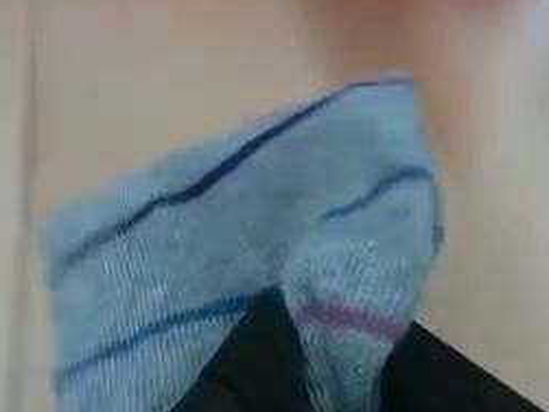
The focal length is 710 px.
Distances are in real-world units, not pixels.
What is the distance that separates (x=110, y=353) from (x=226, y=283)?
0.02 m

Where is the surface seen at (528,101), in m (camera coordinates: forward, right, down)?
(0.210, 0.075, -0.031)

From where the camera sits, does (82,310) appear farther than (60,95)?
No

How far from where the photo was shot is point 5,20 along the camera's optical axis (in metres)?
0.22

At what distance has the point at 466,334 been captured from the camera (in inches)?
6.44

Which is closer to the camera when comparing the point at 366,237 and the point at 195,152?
the point at 366,237

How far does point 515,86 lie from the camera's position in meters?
0.21

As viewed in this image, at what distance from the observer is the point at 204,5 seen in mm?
227

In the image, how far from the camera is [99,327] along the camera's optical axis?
0.407 ft

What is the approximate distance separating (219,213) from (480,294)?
3.09 inches

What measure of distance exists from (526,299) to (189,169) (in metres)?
0.09

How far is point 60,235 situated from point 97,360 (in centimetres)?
3.0

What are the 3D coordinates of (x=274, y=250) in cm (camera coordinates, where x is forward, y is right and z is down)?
(11.6, 0.0, 0.7)

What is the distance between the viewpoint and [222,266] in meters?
0.12

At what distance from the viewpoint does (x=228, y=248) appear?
0.388 ft

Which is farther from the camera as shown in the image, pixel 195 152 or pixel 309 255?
pixel 195 152

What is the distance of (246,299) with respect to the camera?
11.4 centimetres
